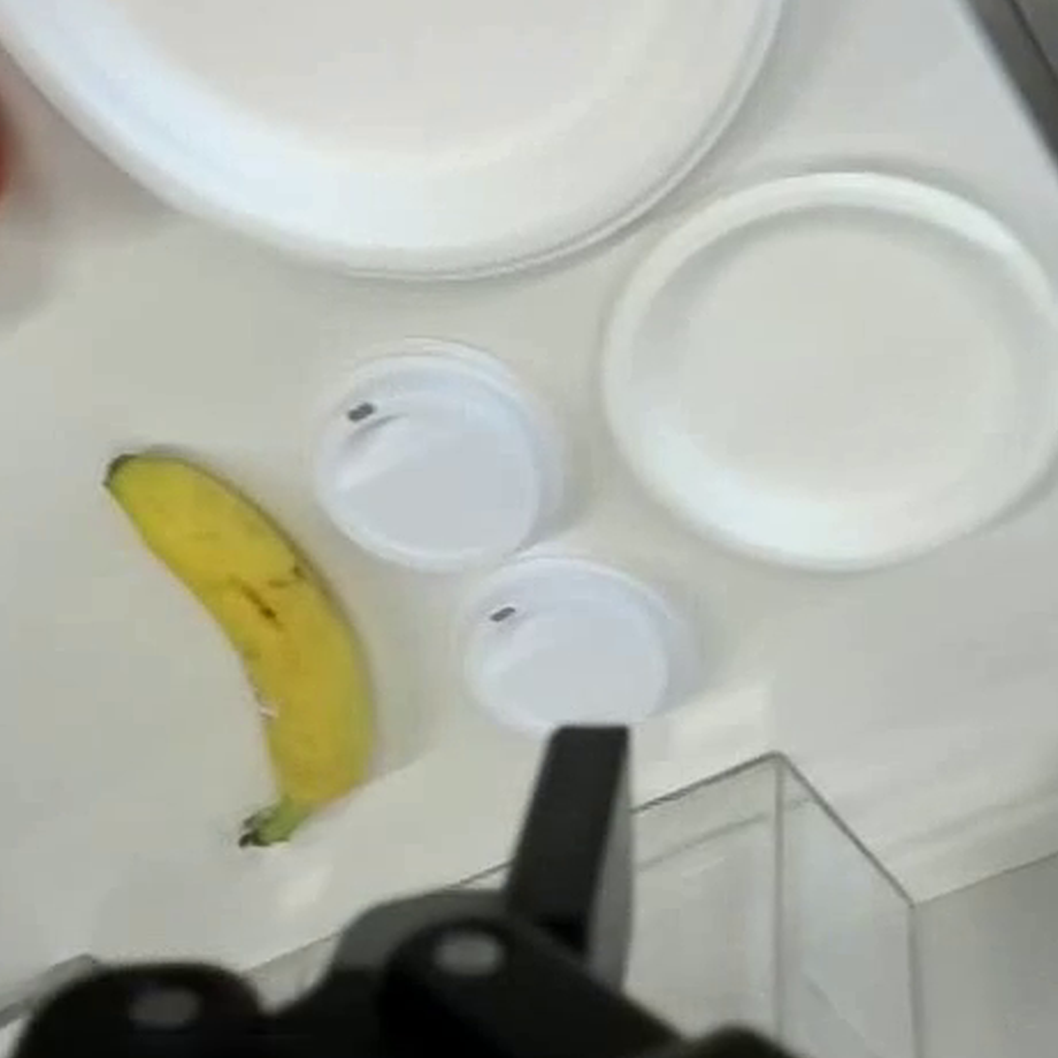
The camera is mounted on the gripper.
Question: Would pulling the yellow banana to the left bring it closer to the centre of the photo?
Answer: no

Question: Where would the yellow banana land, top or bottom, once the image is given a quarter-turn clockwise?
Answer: top

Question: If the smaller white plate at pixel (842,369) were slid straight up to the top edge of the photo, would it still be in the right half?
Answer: yes

